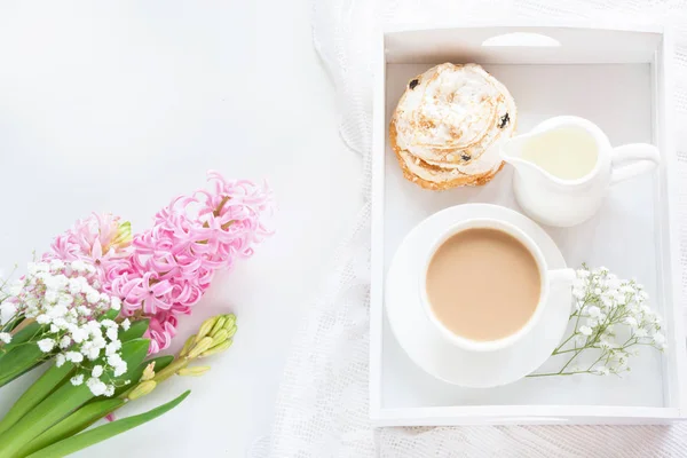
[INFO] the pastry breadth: 97 millimetres.
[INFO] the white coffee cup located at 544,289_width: 99 millimetres.
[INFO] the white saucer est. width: 145 millimetres.
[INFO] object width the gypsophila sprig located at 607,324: 78 millimetres.
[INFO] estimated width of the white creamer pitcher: 85 millimetres.
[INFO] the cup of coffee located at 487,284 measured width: 103 millimetres.
